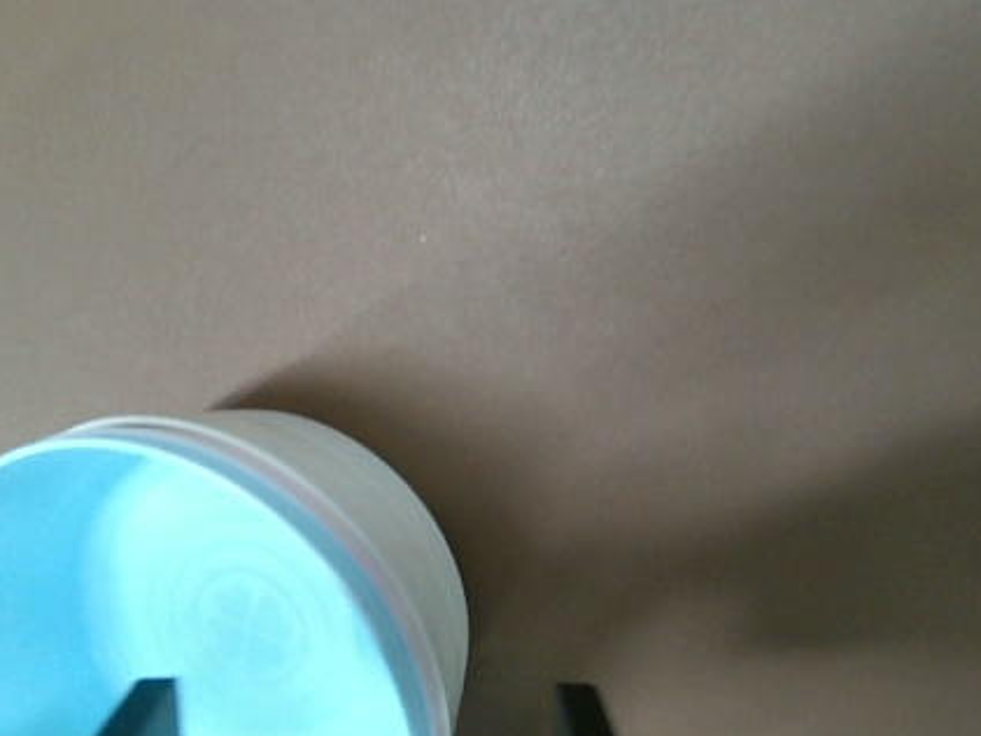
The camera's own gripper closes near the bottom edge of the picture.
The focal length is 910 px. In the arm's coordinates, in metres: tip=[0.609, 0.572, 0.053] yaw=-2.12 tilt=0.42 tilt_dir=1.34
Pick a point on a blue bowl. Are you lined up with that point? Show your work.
Blue bowl: at (194, 602)
Going straight down, the gripper lands at: (461, 611)
Error right in the picture: about -0.060 m
Error up in the picture: about 0.000 m
Picture right, in the arm's axes = (cos(yaw), sin(yaw)) = (cos(-2.12), sin(-2.12)) = (-0.522, -0.853)
Picture up, in the arm's axes = (-sin(yaw), cos(yaw)) = (0.853, -0.522)
Move = error right * picture right + error up * picture up = -0.060 * (-0.522, -0.853) + 0.000 * (0.853, -0.522) = (0.031, 0.051) m
Target = tip + move = (0.609, 0.572) + (0.031, 0.051) = (0.640, 0.623) m
Length of the move = sqrt(0.031^2 + 0.051^2) = 0.060 m
Lined up (within 0.02 m)? 0.060 >= 0.02, so no
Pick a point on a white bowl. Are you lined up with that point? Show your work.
White bowl: at (380, 497)
Going straight down, the gripper lands at: (461, 611)
Error right in the picture: about -0.012 m
Error up in the picture: about 0.031 m
Picture right, in the arm's axes = (cos(yaw), sin(yaw)) = (cos(-2.12), sin(-2.12)) = (-0.522, -0.853)
Picture up, in the arm's axes = (-sin(yaw), cos(yaw)) = (0.853, -0.522)
Move = error right * picture right + error up * picture up = -0.012 * (-0.522, -0.853) + 0.031 * (0.853, -0.522) = (0.033, -0.006) m
Target = tip + move = (0.609, 0.572) + (0.033, -0.006) = (0.642, 0.566) m
Length of the move = sqrt(0.033^2 + (-0.006)^2) = 0.034 m
Lined up (within 0.02 m)? 0.034 >= 0.02, so no
